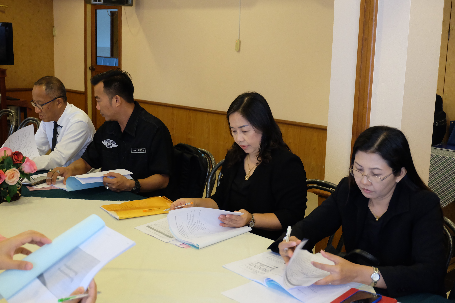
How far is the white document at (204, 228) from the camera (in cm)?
201.8
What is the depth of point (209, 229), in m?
1.96
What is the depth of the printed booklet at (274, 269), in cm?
164.7
